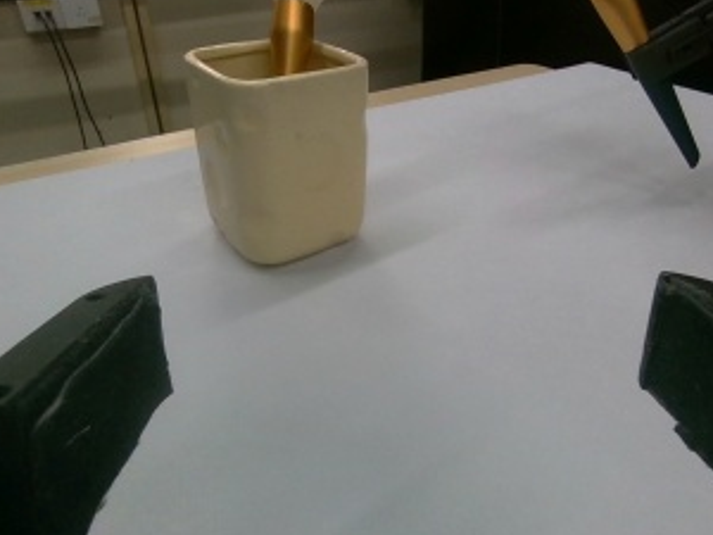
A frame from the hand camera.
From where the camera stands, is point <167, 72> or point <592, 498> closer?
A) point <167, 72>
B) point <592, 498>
B)
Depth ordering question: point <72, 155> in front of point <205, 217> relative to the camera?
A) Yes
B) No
B)
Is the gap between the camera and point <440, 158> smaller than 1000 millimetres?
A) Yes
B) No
A)
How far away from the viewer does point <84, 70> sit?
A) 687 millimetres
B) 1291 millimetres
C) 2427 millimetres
B)
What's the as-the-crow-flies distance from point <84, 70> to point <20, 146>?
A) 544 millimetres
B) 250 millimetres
B)
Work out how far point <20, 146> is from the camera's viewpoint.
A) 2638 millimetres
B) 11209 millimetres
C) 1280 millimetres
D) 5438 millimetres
C)
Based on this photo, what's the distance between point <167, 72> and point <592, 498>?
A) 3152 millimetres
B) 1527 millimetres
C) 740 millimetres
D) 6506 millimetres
B)
